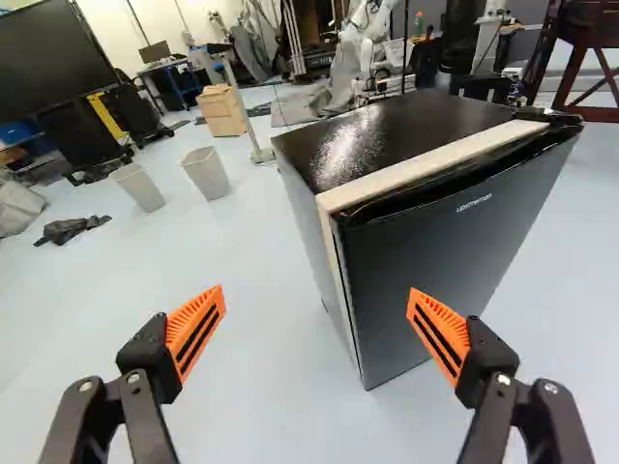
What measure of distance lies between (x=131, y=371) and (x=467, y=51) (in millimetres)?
2840

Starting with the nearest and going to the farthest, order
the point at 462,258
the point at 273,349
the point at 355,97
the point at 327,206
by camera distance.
1. the point at 327,206
2. the point at 462,258
3. the point at 273,349
4. the point at 355,97

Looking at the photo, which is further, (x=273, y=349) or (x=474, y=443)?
(x=273, y=349)

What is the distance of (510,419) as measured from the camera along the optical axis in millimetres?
88

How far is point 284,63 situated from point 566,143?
6857 mm

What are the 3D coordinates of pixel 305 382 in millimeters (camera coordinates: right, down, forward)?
(-58, 535, 881)

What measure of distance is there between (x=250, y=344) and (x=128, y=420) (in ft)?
3.43

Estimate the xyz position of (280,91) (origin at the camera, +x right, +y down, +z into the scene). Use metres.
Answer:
(-0.888, -3.346, 5.035)

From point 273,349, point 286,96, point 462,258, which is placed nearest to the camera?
point 462,258

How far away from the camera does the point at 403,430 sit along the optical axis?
72.9 cm

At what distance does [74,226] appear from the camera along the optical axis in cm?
209.6

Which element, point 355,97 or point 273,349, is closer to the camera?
point 273,349

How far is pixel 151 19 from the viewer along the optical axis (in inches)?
186.50

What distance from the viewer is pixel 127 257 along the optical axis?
5.538 ft

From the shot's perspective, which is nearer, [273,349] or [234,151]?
[273,349]

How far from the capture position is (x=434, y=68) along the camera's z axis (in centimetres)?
229.4

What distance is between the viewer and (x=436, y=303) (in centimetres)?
15.6

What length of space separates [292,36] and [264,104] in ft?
4.70

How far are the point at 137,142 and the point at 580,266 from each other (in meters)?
5.56

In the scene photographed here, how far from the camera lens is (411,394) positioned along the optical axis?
797 mm

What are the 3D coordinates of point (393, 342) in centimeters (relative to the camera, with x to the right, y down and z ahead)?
(19.9, 27.3, 63.0)

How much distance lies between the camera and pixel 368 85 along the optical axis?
221.4 cm

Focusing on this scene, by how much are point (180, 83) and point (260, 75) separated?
206.3 cm
